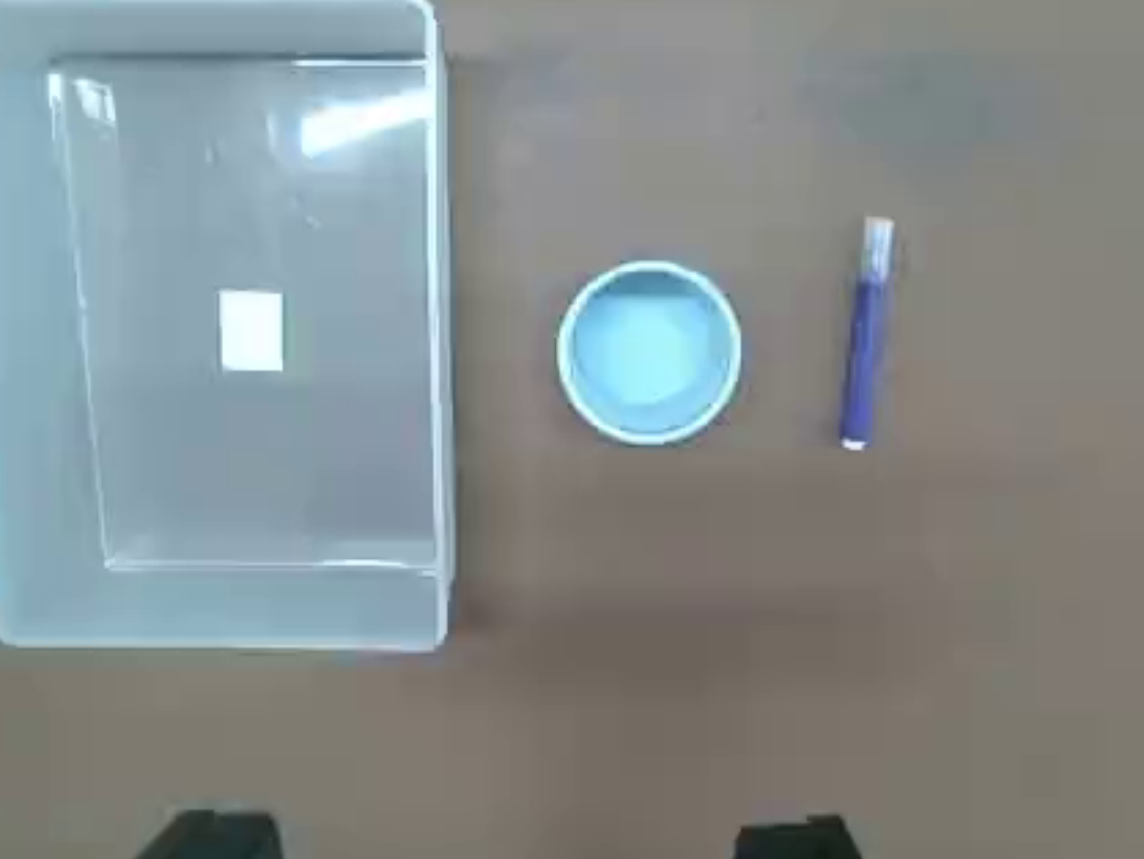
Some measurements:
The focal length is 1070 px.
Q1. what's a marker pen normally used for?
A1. It's used for writing or drawing on surfaces.

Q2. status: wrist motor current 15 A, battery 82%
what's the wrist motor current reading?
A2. The wrist motor current is 15 A.

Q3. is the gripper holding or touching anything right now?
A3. no, nothing

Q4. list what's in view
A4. clear plastic bin, light blue round cup, purple marker, white square, gripper tips

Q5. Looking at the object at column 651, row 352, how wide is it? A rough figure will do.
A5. About 4 in.

